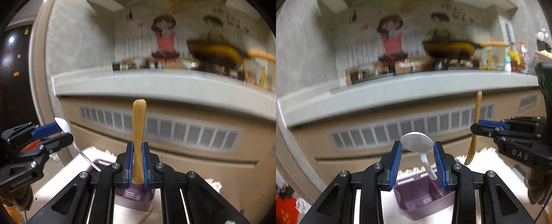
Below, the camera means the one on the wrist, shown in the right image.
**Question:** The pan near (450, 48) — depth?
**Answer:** 44.0 centimetres

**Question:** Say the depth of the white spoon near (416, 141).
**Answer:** 12.9 centimetres

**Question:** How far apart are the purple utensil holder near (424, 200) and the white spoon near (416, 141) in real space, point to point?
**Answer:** 25.7 centimetres

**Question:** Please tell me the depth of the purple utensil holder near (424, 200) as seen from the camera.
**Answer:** 25.9 centimetres

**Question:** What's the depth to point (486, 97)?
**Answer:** 32.4 centimetres

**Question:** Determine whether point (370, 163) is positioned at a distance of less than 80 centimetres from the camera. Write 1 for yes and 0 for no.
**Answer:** 1

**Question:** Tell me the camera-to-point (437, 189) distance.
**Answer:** 22.7 centimetres

